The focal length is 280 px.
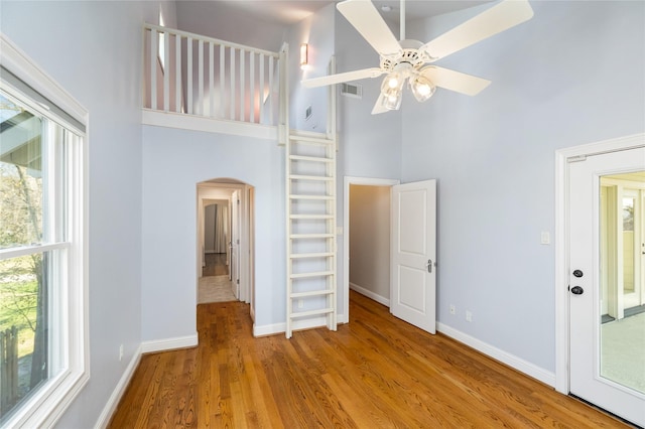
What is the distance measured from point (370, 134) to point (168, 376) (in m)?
3.69

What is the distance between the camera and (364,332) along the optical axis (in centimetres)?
364

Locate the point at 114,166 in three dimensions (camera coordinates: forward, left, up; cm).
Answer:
(216, 159, 37)

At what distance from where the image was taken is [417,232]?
384 cm

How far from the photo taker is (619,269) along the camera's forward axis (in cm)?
221

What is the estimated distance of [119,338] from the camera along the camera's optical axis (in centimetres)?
230

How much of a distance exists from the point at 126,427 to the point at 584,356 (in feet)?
11.7

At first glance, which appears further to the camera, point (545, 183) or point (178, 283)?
point (178, 283)

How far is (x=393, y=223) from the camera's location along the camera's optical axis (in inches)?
168

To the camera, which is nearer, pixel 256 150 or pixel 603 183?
pixel 603 183

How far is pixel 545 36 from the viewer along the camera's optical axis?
8.36 ft

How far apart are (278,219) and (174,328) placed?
5.65 feet

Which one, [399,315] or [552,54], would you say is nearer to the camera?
[552,54]

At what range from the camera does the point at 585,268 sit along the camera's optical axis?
2.33 m

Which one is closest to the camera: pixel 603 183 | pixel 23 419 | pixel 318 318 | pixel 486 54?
pixel 23 419

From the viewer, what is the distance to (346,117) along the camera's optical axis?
3955 mm

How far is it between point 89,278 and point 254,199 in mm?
2061

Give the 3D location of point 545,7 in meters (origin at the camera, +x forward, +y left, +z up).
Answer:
(2.55, -2.02, 1.87)

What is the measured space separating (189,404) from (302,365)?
1.05 meters

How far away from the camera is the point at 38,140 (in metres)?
1.31

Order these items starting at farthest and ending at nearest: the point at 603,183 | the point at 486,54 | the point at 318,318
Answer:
the point at 318,318 → the point at 486,54 → the point at 603,183

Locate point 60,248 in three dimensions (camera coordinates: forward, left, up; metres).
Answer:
(1.47, 1.37, -0.18)

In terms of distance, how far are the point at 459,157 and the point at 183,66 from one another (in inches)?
256
